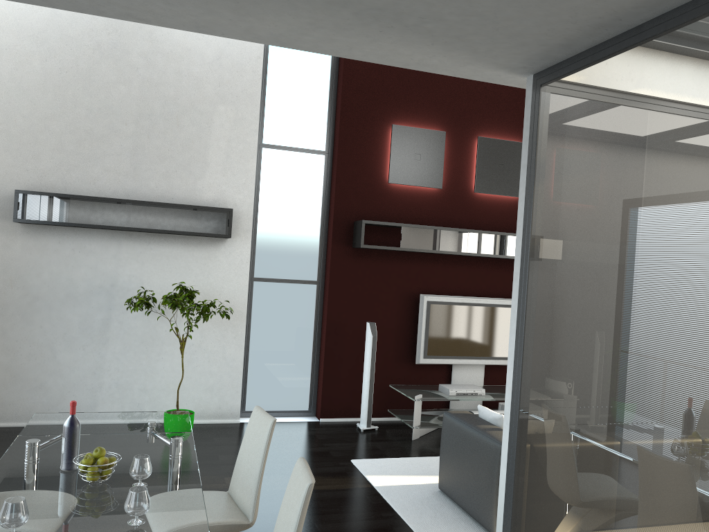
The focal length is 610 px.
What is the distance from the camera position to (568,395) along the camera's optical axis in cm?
237

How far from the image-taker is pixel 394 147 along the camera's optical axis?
706 centimetres

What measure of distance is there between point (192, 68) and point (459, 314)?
401 cm

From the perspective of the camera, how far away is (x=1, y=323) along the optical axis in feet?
19.5

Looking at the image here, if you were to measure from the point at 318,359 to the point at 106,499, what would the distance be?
454cm

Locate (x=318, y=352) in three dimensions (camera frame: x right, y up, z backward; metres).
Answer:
(-0.41, -1.01, -7.11)

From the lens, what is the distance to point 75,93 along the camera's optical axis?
6088mm

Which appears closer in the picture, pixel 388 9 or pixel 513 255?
pixel 388 9

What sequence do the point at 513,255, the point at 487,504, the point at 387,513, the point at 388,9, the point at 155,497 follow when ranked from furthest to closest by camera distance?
the point at 513,255, the point at 387,513, the point at 487,504, the point at 155,497, the point at 388,9

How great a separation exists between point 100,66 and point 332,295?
11.1ft

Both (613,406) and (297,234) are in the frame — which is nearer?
(613,406)

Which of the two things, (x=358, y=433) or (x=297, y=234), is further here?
(x=297, y=234)

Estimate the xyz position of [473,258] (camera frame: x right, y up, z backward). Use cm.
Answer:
(145, 10, -746)

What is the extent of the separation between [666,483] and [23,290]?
5877 mm

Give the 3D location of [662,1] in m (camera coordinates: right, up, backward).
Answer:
(0.97, 0.83, -1.93)

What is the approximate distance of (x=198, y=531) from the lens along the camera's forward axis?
2.38 meters

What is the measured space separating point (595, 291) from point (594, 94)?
0.75m

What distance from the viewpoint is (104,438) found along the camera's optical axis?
3.46 metres

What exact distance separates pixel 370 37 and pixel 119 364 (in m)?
4.97

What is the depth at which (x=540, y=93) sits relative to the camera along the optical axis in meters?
2.67

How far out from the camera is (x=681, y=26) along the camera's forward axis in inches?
76.7

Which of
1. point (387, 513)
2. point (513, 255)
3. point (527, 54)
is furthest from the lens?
point (513, 255)

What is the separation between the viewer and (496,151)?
7.46 m
